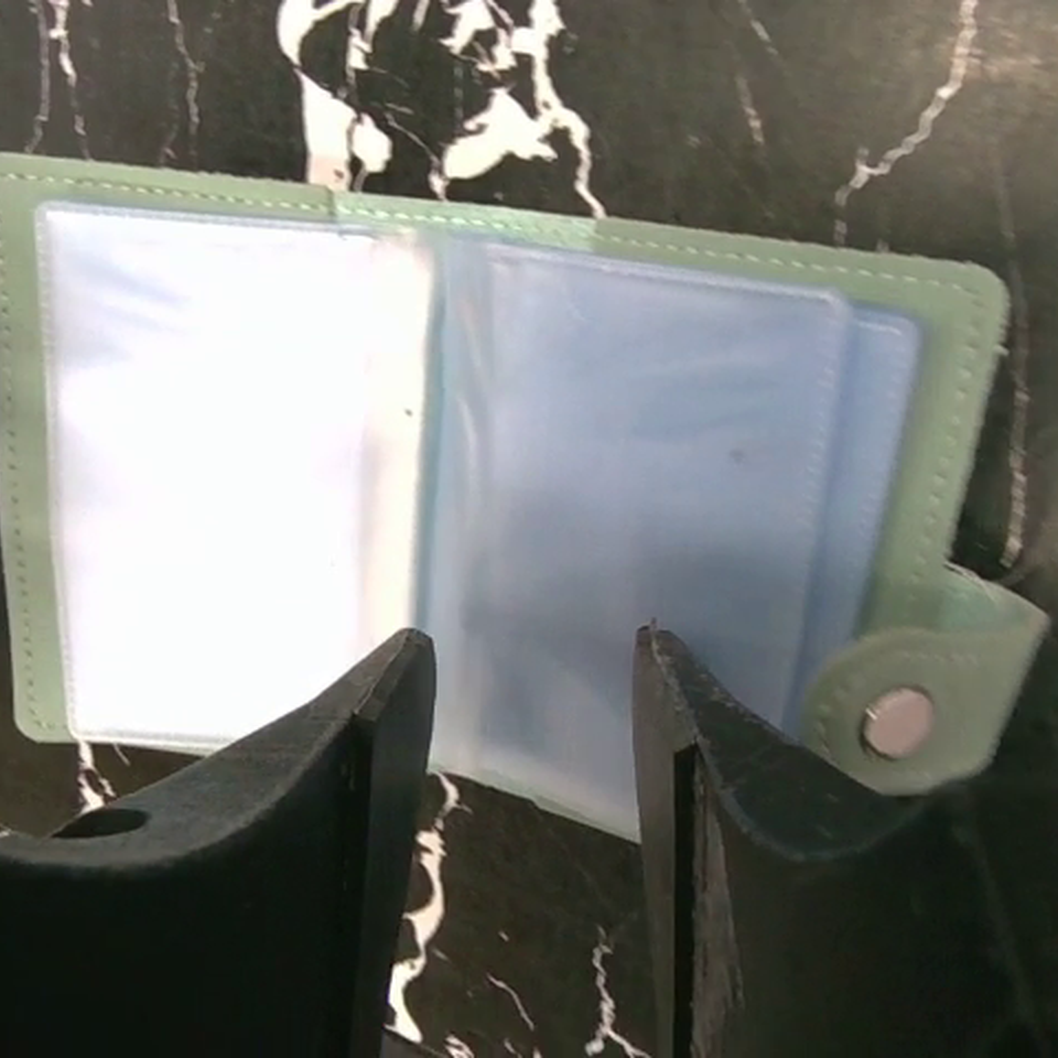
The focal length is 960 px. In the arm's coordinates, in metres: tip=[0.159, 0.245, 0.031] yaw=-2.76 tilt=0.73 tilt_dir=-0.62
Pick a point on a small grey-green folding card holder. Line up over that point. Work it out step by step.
Small grey-green folding card holder: pixel (525, 430)
Spot straight below the gripper: (553, 631)
Offset right in the image ≈ -0.004 m
Offset up in the image ≈ 0.034 m
Image right, in the arm's axes = (cos(yaw), sin(yaw)) = (cos(-2.76), sin(-2.76)) = (-0.928, -0.372)
Image up, in the arm's axes = (-sin(yaw), cos(yaw)) = (0.372, -0.928)
Move = offset right * image right + offset up * image up = -0.004 * (-0.928, -0.372) + 0.034 * (0.372, -0.928) = (0.016, -0.030) m
New position = tip + move = (0.159, 0.245) + (0.016, -0.030) = (0.175, 0.215) m
Distance to move = sqrt(0.016^2 + (-0.030)^2) = 0.034 m
Lined up before the move (within 0.02 m)? 0.034 >= 0.02, so no
